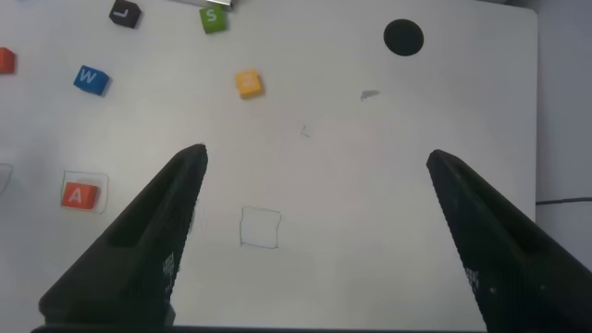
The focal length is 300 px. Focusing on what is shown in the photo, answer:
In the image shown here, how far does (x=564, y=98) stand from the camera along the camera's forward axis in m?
0.391

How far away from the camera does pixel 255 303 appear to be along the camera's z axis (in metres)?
0.367

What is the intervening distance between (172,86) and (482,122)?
1.414 ft

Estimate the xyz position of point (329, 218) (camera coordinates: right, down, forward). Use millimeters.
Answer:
(46, 63, 387)

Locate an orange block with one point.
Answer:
(5, 61)

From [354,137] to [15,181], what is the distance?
0.441m

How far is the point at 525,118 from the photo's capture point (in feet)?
1.377

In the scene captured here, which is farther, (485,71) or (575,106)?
(485,71)

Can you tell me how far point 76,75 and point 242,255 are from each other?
330 mm

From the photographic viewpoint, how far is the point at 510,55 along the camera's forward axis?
435 mm

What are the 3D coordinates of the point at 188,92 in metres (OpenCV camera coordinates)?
(-0.143, -0.105, 0.406)

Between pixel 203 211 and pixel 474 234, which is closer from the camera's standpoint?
pixel 474 234

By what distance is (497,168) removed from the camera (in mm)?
407

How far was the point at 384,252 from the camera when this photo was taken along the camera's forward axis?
0.383m

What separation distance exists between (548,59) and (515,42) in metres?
0.049

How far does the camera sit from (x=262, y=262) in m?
0.375

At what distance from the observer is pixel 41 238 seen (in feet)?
1.207

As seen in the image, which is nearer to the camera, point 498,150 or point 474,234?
point 474,234
